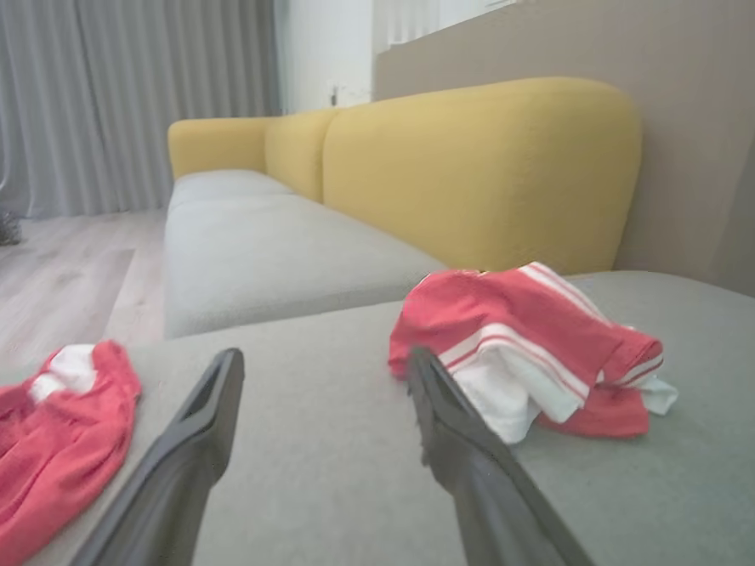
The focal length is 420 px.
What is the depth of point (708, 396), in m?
0.348
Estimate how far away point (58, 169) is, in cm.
311.9
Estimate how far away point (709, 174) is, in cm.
63.8
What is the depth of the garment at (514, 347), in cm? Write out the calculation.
Real span: about 20.3 cm
Edges: (416, 288), (648, 428)
Span in pixels = sqrt((648 - 416)^2 + (428 - 288)^2) = 271 px
Distance from the camera = focal length * real span / span in pixels = 420 * 20.3 / 271 = 31.5 cm
